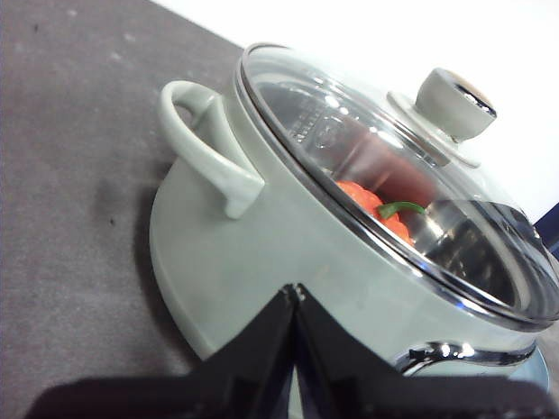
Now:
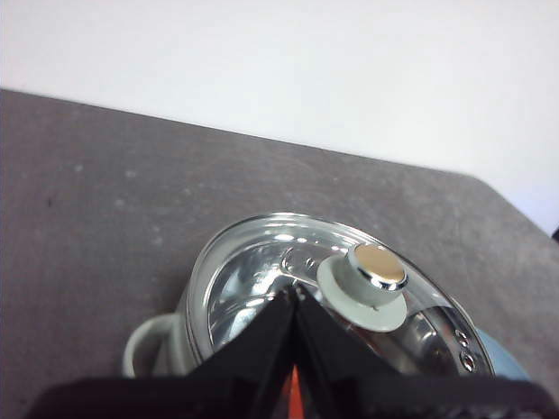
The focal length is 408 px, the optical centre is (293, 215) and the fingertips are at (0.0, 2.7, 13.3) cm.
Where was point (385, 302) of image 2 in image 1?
[470, 132]
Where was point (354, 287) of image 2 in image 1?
[441, 102]
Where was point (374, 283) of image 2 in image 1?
[469, 97]
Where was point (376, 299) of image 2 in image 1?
[464, 121]
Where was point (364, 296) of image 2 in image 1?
[451, 114]
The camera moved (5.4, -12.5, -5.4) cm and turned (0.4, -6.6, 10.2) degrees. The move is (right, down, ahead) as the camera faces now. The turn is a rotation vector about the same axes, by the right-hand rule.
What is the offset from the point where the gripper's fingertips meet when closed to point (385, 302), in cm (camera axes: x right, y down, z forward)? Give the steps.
Same point in image 1: (470, 132)
Lens distortion: small
With the camera's turn undone = (470, 132) rotated by (-0.4, 6.6, -10.2) degrees = (510, 94)
Parallax in y = 94 - 302 = -208 px
Pixels from centre = 94 - 215 = -121 px
Depth = (focal length * move down - pixels from centre * move ahead) / parallax = (408 * (-12.5) - (-121) * (-5.4)) / (-208) = (-5100 - 653.4) / (-208) = -5753.4 / (-208) = 27.7 cm
Right of the camera = (x - centre x) * depth / focal length = (385 - 293) * 27.7 / 408 = 6.2 cm
Down from the camera = (y - centre y) * depth / focal length = (302 - 215) * 27.7 / 408 = 5.9 cm
Offset = (right, down, depth) - fingertips = (6.2, 5.9, 27.7) - (0.0, 2.7, 13.3) = (6.2, 3.2, 14.4) cm
Between the fingers? no
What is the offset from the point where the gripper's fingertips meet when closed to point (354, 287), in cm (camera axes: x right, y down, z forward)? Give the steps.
Same point in image 1: (441, 102)
Lens distortion: small
With the camera's turn undone = (441, 102) rotated by (-0.4, 6.6, -10.2) degrees = (472, 70)
Parallax in y = 70 - 287 = -217 px
Pixels from centre = 70 - 215 = -145 px
Depth = (focal length * move down - pixels from centre * move ahead) / parallax = (408 * (-12.5) - (-145) * (-5.4)) / (-217) = (-5100 - 783) / (-217) = -5883 / (-217) = 27.1 cm
Right of the camera = (x - centre x) * depth / focal length = (354 - 293) * 27.1 / 408 = 4.1 cm
Down from the camera = (y - centre y) * depth / focal length = (287 - 215) * 27.1 / 408 = 4.8 cm
Offset = (right, down, depth) - fingertips = (4.1, 4.8, 27.1) - (0.0, 2.7, 13.3) = (4.1, 2.1, 13.8) cm
Between the fingers? no
